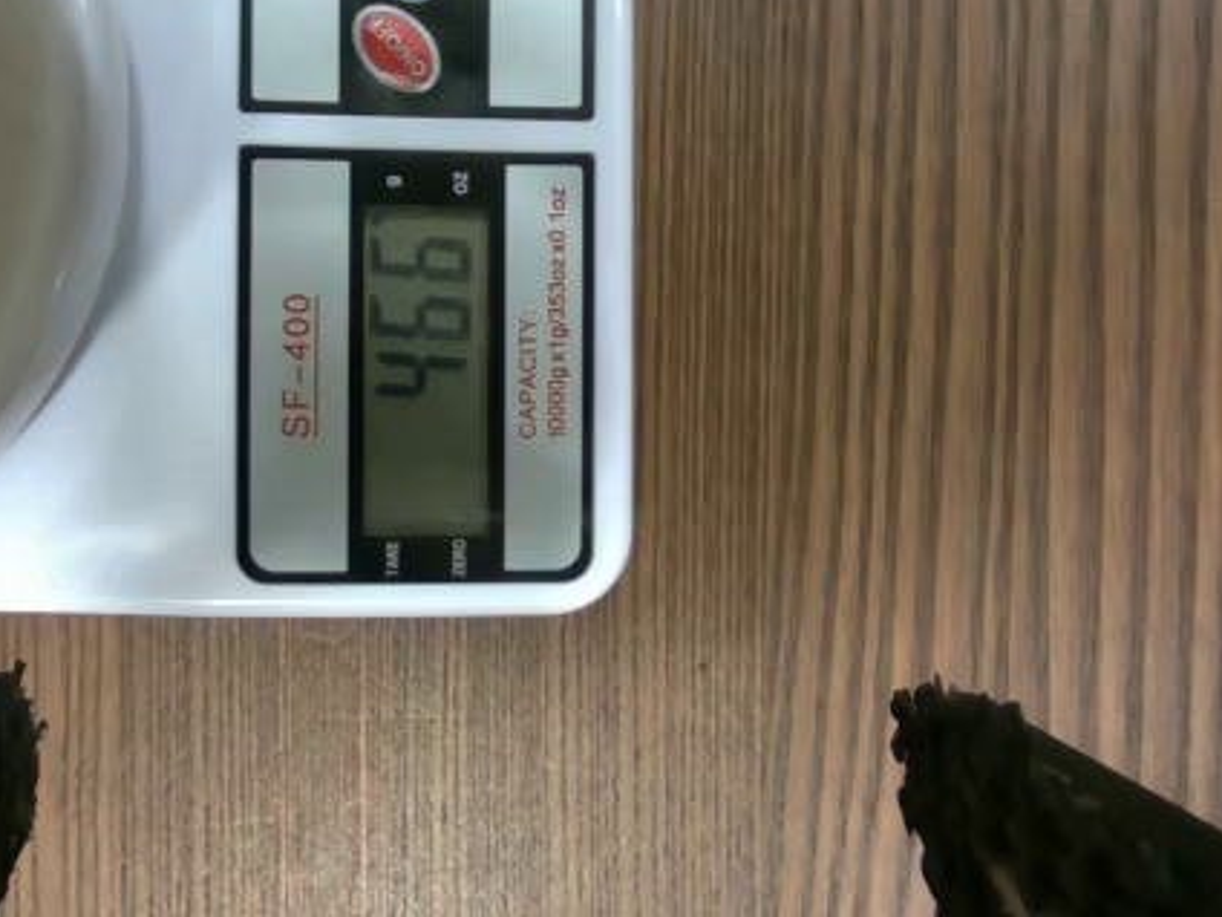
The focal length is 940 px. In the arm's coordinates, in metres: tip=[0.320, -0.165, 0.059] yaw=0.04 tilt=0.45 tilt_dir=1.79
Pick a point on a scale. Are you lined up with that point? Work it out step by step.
Scale: at (404, 255)
Spot straight below the gripper: (516, 609)
Offset right in the picture ~ -0.018 m
Offset up in the picture ~ 0.056 m
Picture right, in the arm's axes = (cos(yaw), sin(yaw)) = (cos(0.04), sin(0.04)) = (0.999, 0.040)
Picture up, in the arm's axes = (-sin(yaw), cos(yaw)) = (-0.040, 0.999)
Move = offset right * picture right + offset up * picture up = -0.018 * (0.999, 0.040) + 0.056 * (-0.040, 0.999) = (-0.020, 0.055) m
New position = tip + move = (0.320, -0.165) + (-0.020, 0.055) = (0.300, -0.110) m
Distance to move = sqrt((-0.020)**2 + 0.055**2) = 0.059 m
Lined up (within 0.02 m)? 0.059 >= 0.02, so no
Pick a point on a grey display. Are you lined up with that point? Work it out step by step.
Grey display: at (427, 353)
Spot straight below the gripper: (516, 609)
Offset right in the picture ~ -0.014 m
Offset up in the picture ~ 0.041 m
Picture right, in the arm's axes = (cos(yaw), sin(yaw)) = (cos(0.04), sin(0.04)) = (0.999, 0.040)
Picture up, in the arm's axes = (-sin(yaw), cos(yaw)) = (-0.040, 0.999)
Move = offset right * picture right + offset up * picture up = -0.014 * (0.999, 0.040) + 0.041 * (-0.040, 0.999) = (-0.016, 0.040) m
New position = tip + move = (0.320, -0.165) + (-0.016, 0.040) = (0.304, -0.125) m
Distance to move = sqrt((-0.016)**2 + 0.040**2) = 0.043 m
Lined up (within 0.02 m)? 0.043 >= 0.02, so no
